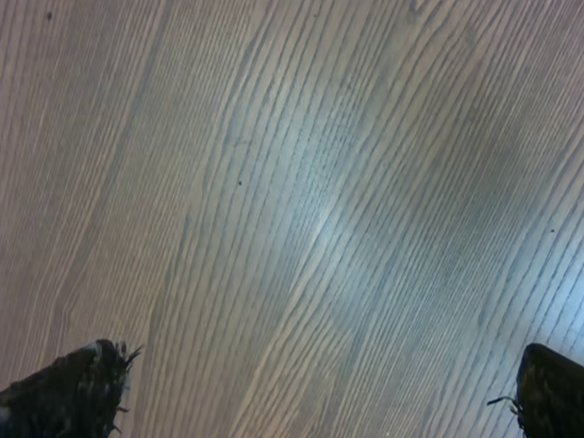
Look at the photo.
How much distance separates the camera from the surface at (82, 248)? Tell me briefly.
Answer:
From the viewpoint of this photo, the surface at (82, 248) is 42.1 centimeters away.
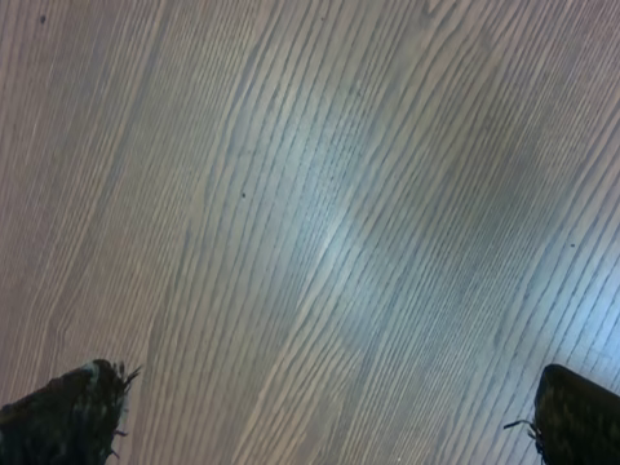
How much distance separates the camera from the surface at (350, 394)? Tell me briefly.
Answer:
From the viewpoint of this photo, the surface at (350, 394) is 38.1 centimeters away.
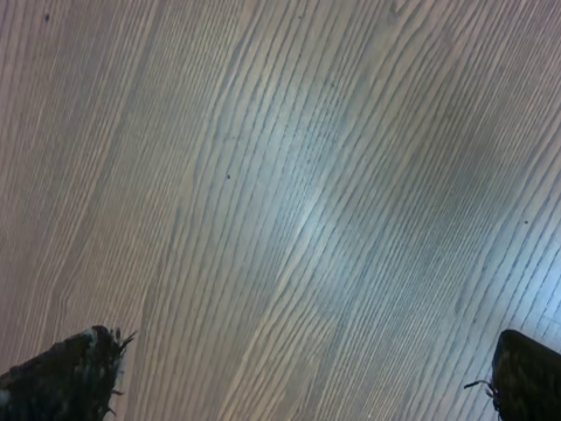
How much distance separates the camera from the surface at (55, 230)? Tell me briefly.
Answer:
From the viewpoint of this photo, the surface at (55, 230) is 42.5 centimeters away.
